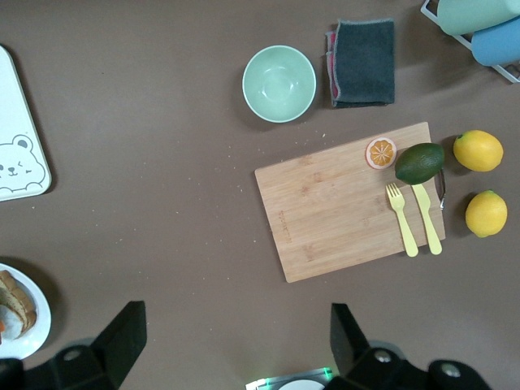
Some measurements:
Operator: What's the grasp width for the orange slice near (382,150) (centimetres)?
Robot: Around 5.6 cm, I'd say.
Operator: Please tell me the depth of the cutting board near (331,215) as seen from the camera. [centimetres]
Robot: Depth: 60.1 cm.
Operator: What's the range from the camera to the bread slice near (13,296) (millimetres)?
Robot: Estimated at 602 mm.
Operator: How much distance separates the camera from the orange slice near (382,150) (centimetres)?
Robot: It's roughly 57.2 cm from the lens.
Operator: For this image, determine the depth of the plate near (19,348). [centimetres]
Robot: About 63.5 cm.
